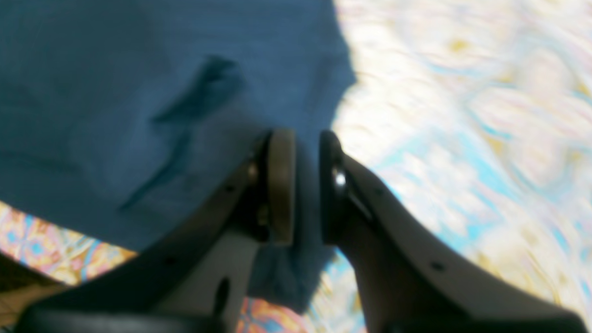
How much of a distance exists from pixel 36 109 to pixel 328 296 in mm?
318

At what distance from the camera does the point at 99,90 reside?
25.6cm

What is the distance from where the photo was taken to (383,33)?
0.684ft

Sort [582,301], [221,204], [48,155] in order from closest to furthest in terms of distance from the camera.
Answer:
[221,204] → [582,301] → [48,155]

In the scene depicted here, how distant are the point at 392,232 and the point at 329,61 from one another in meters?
0.182

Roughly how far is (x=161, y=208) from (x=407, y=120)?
0.210 meters

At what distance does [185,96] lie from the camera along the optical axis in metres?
0.220

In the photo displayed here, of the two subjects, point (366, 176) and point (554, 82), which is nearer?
point (366, 176)

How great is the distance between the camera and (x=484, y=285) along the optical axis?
0.166 ft

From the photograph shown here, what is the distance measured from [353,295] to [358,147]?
4.52 inches

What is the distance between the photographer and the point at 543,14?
0.611 ft

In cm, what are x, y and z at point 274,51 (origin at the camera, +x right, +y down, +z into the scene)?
(-1.8, -9.7, 22.6)

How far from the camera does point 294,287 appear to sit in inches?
8.45

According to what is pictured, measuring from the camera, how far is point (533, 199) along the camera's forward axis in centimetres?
18.5

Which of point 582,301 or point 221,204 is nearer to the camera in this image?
point 221,204

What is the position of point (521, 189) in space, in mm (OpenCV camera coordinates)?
(160, 16, 187)

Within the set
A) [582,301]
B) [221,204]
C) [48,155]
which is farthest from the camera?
[48,155]

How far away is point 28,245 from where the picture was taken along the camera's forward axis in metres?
0.271

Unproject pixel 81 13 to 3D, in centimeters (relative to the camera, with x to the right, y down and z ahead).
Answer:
(-21.2, -15.1, 26.6)

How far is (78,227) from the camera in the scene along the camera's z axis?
0.259 m

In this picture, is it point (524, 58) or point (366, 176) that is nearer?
point (366, 176)

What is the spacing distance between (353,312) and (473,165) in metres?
0.143

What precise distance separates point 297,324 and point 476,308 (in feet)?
0.658
